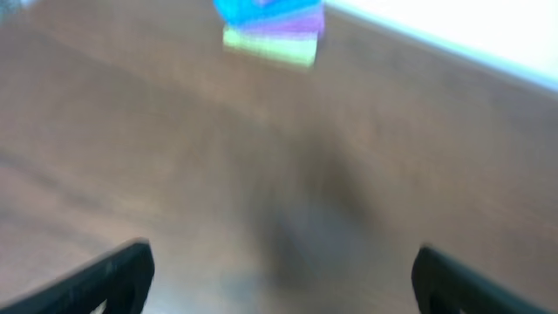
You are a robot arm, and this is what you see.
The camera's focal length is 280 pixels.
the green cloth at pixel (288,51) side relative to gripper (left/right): right
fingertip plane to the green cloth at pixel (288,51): 17 inches
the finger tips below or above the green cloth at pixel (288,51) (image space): below
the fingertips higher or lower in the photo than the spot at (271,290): higher
